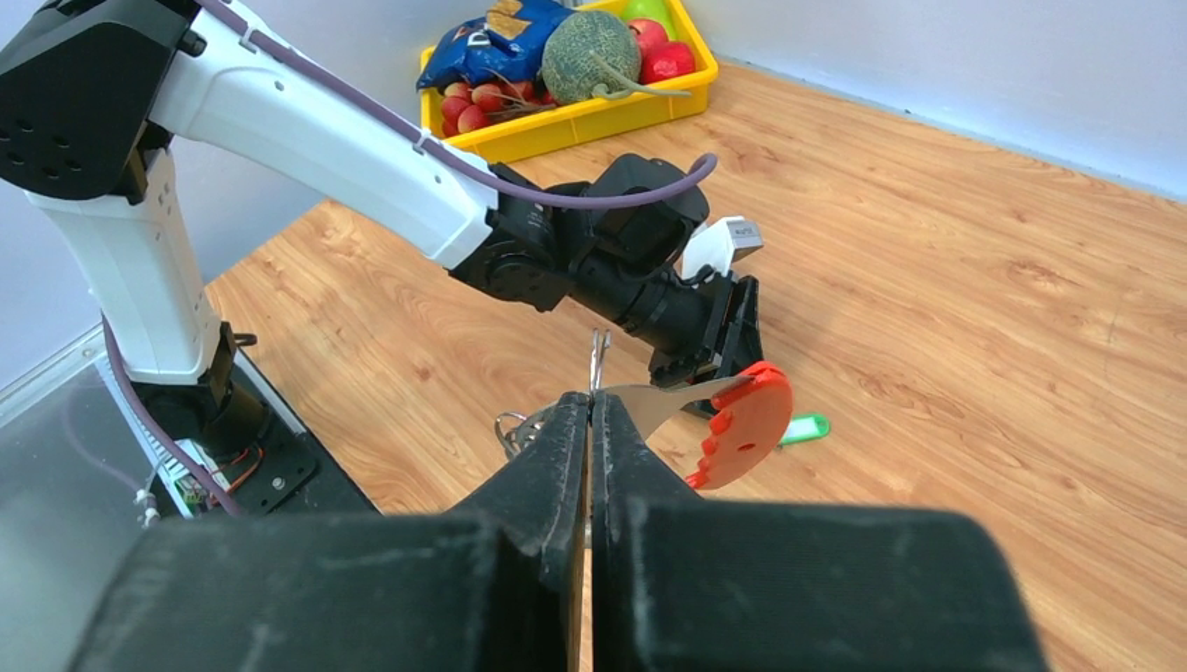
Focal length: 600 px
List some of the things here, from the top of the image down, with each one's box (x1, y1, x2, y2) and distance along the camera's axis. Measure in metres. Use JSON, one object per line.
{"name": "yellow plastic basket", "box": [421, 0, 719, 162], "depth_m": 0.741}
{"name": "blue snack bag", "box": [416, 0, 575, 91], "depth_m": 0.749}
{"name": "green melon", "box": [540, 10, 689, 105], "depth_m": 0.691}
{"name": "red apple", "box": [627, 18, 670, 57], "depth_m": 0.766}
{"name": "red apple", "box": [640, 42, 696, 85], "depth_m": 0.736}
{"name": "red apple", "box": [472, 83, 507, 112], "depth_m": 0.754}

